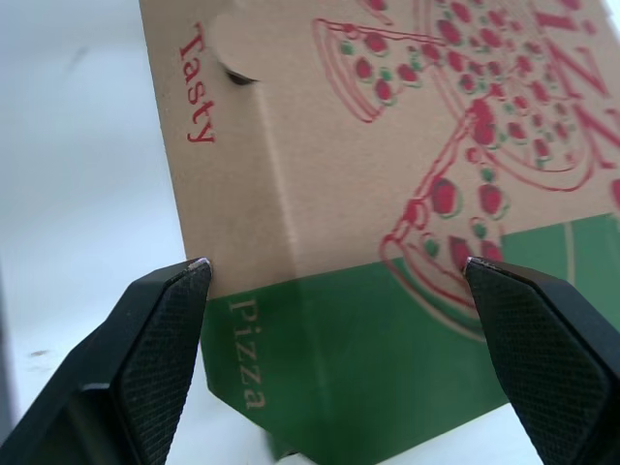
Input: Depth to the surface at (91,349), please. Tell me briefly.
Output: Roughly 6.1 cm.
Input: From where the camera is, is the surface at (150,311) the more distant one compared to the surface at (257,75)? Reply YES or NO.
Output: NO
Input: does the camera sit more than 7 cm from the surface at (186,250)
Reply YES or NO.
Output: YES
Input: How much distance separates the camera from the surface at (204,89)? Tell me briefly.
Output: 10.9 cm from the camera.
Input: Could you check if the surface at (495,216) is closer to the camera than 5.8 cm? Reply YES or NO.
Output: NO
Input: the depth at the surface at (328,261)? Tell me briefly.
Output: Roughly 9.3 cm.
